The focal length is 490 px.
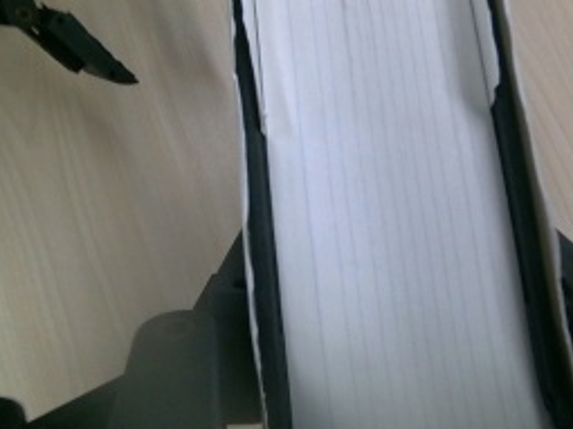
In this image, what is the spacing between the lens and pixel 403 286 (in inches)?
2.82

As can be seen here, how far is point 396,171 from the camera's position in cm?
7.5

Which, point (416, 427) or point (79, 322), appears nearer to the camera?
point (416, 427)

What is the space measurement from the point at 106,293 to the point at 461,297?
22.4cm

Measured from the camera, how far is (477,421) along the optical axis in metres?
0.066

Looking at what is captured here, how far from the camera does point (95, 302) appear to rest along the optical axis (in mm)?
259

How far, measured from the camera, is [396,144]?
0.249 ft

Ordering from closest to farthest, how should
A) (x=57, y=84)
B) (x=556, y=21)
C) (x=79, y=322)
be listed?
(x=79, y=322) → (x=57, y=84) → (x=556, y=21)

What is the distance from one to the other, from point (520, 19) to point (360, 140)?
0.299 meters

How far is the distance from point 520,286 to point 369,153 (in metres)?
0.031

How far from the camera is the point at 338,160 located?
0.076 metres

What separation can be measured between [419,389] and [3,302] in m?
0.245

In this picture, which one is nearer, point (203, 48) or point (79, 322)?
point (79, 322)

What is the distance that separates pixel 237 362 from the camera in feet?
0.253

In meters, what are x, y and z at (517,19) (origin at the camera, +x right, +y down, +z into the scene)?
(0.155, -0.131, 0.310)

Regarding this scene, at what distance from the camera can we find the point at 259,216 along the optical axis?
3.01 inches

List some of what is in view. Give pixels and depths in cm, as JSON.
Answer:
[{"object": "book", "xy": [389, 225], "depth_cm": 7.4}]

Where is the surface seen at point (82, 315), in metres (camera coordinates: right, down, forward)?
(-0.100, 0.050, 0.257)
